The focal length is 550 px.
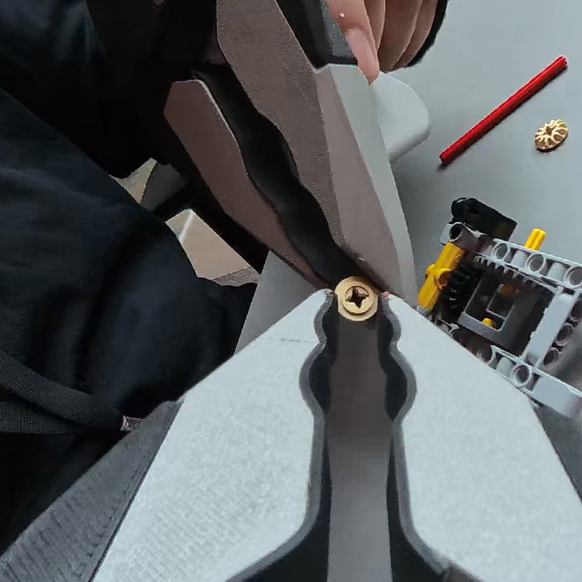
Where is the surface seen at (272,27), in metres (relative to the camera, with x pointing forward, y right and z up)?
(0.150, -0.003, 0.066)

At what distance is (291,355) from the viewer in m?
0.108

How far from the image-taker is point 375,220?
14.9 cm

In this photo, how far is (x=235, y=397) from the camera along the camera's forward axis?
0.097 m

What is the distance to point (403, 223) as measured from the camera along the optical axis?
153mm

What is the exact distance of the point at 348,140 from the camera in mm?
146

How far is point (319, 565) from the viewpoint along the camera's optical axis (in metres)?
0.075

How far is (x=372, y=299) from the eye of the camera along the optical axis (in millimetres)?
149

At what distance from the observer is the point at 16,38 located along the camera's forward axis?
37.8 cm

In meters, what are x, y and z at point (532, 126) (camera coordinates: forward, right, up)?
(0.227, 0.102, 0.067)

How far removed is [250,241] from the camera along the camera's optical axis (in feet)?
1.991
